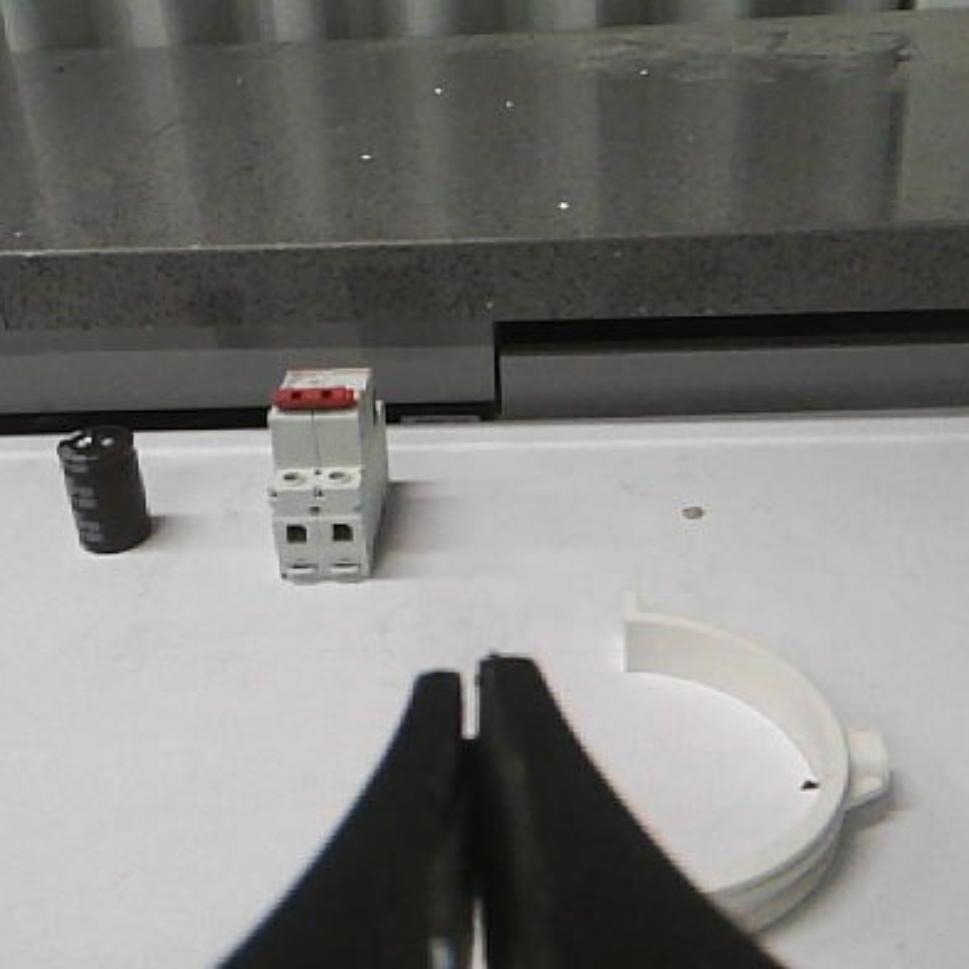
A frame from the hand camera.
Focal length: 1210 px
1. Guess the length of the black cylinder at pixel x=97, y=456. (Unit: millimeters)
roughly 52 mm
2. What does the black cylinder at pixel x=97, y=456 measure across? (Unit: millimeters)
roughly 28 mm
